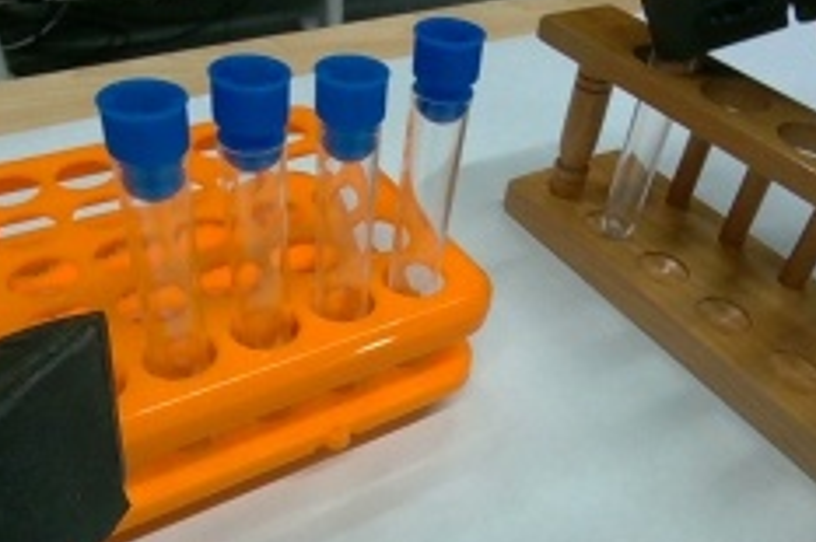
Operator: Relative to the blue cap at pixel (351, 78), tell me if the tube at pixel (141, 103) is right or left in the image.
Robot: left
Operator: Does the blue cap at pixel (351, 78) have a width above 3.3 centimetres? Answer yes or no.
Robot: no
